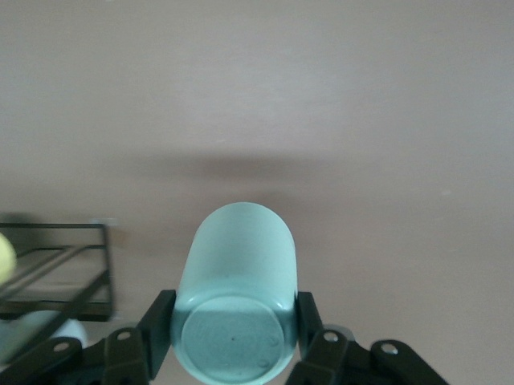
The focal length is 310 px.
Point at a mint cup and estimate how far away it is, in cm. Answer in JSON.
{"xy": [234, 316], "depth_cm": 13.0}
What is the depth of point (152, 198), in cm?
38.1
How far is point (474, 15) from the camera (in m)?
0.342
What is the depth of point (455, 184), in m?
0.384
